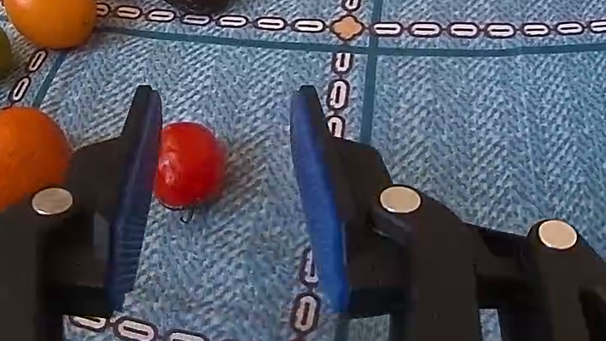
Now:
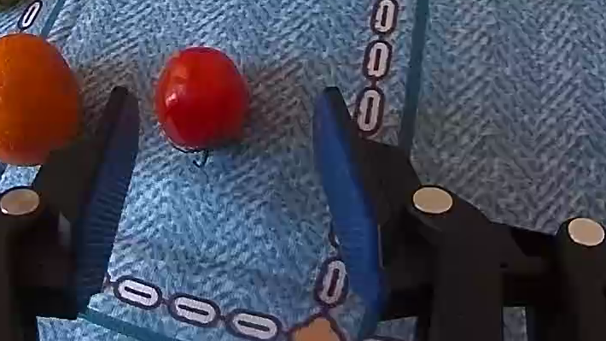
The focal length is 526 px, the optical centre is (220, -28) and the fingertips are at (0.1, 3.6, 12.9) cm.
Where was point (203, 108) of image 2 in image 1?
[190, 171]
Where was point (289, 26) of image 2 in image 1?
[257, 104]
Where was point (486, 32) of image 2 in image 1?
[424, 106]
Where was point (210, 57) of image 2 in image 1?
[193, 129]
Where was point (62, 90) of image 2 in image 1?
[60, 155]
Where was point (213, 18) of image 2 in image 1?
[190, 97]
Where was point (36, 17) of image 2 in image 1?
[26, 91]
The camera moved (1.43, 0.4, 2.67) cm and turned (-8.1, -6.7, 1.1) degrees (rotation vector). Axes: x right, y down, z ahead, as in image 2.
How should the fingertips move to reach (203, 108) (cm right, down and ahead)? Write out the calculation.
In image 1: (190, 171)
Lens distortion: small
Without the rotation = (190, 171) rotated by (8.1, 6.7, -1.1) degrees = (255, 90)
Disparity in x = 255 - 203 = 52 px
Pixels from centre = 255 - 220 = 35 px
Depth = (focal length × move right - pixels from centre × move ahead) / disparity = (526 × 1.43 - 35 × 2.67) / 52 = (752.18 - 93.45) / 52 = 658.73 / 52 = 12.7 cm
Right of the camera = (x - centre x) × depth / focal length = (203 - 220) × 12.7 / 526 = -0.4 cm
Down from the camera = (y - centre y) × depth / focal length = (108 - (-28)) × 12.7 / 526 = 3.3 cm
From the fingertips = (right, down, depth) - fingertips = (-0.4, 3.3, 12.7) - (0.1, 3.6, 12.9) = (-0.5, -0.3, -0.2) cm
If I closed now, would that point be between the fingertips? yes
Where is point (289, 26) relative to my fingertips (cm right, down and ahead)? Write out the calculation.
In image 1: (257, 104)
Lens distortion: small
Without the rotation = (257, 104) rotated by (8.1, 6.7, -1.1) degrees = (320, 27)
Disparity in x = 320 - 289 = 31 px
Pixels from centre = 320 - 220 = 100 px
Depth = (focal length × move right - pixels from centre × move ahead) / disparity = (526 × 1.43 - 100 × 2.67) / 31 = (752.18 - 267) / 31 = 485.18 / 31 = 15.7 cm
Right of the camera = (x - centre x) × depth / focal length = (289 - 220) × 15.7 / 526 = 2.1 cm
Down from the camera = (y - centre y) × depth / focal length = (26 - (-28)) × 15.7 / 526 = 1.6 cm
From the fingertips = (right, down, depth) - fingertips = (2.1, 1.6, 15.7) - (0.1, 3.6, 12.9) = (2.0, -2.0, 2.8) cm
If I closed now, would that point be between the fingertips? no
